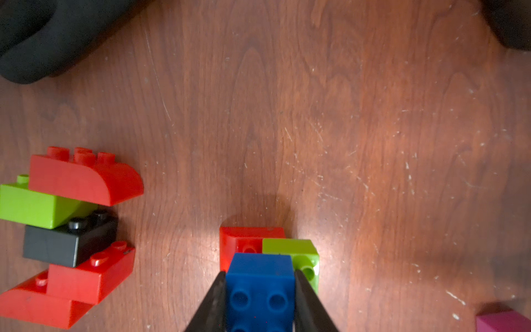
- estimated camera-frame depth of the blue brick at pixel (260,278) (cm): 7.8
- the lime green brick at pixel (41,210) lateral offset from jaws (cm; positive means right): -12.9
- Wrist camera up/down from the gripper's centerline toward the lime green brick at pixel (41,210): up
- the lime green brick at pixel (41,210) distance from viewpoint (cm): 10.9
